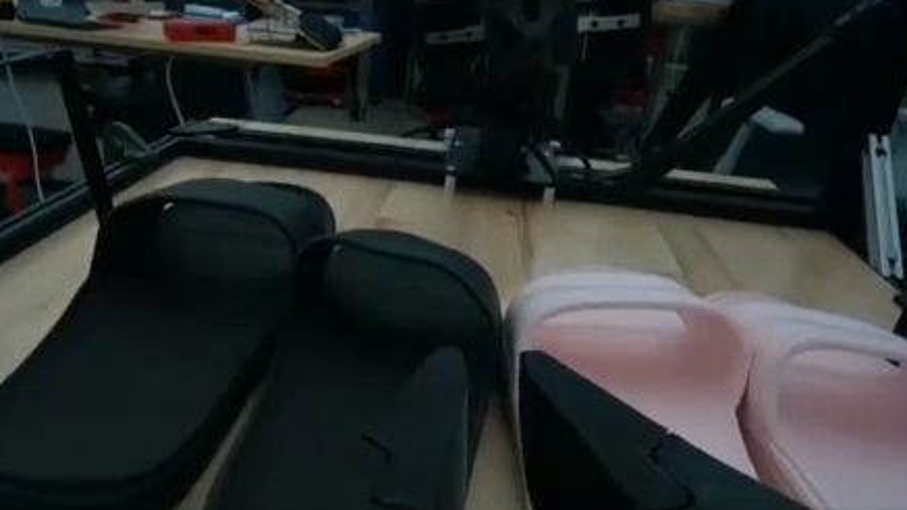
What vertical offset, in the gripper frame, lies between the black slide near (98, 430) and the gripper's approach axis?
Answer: down: 9.0 centimetres
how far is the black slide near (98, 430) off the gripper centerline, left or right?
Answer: left: 13.9 centimetres
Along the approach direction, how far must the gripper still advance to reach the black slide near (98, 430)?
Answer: 12.5 centimetres
